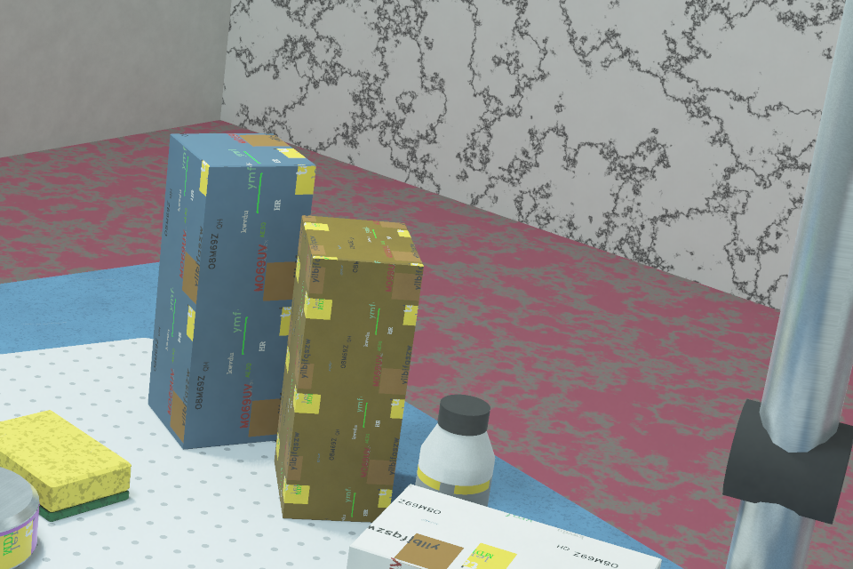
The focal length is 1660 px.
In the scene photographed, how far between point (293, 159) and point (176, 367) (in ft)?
0.530

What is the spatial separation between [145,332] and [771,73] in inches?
120.90

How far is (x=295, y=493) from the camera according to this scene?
1.030 meters

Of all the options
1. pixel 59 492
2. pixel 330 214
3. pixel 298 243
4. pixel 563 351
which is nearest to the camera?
pixel 59 492

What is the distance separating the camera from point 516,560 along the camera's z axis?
89.3cm

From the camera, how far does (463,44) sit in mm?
4645

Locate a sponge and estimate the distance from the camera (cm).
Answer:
(63, 465), 100.7 cm

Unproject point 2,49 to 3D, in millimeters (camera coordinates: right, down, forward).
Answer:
(-1139, -631, 4456)

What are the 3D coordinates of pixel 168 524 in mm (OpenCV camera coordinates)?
(-157, 146, 1009)

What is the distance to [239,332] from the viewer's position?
1.093 m

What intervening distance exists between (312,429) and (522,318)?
2.921 metres

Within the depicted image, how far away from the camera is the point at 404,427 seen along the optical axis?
119.0 centimetres

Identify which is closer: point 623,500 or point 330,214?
point 623,500

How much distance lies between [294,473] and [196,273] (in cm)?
14.7

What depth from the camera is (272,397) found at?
1.124m

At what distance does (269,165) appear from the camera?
3.477 feet

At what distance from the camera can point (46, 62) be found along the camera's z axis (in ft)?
15.083
